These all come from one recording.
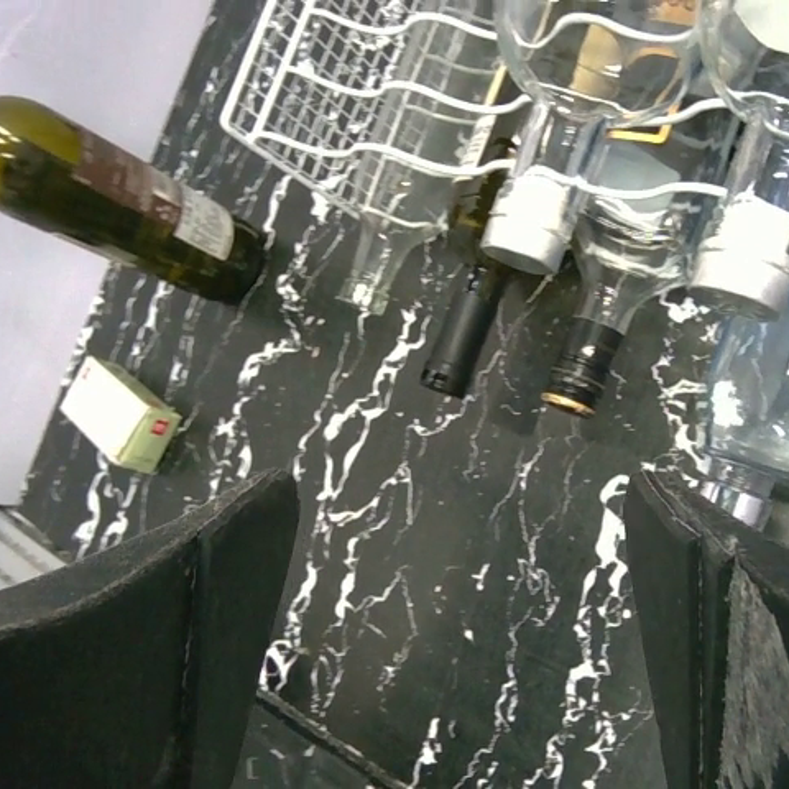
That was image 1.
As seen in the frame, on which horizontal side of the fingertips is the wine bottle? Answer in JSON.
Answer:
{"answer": "left"}
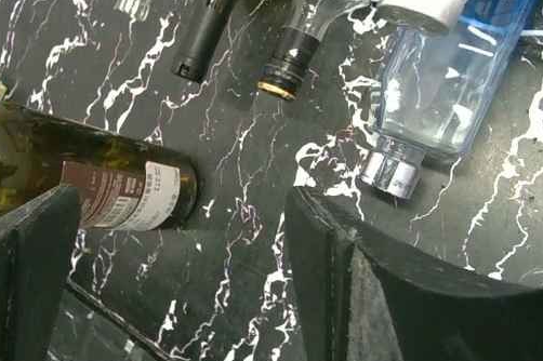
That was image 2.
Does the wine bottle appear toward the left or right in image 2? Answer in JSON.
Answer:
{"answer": "left"}
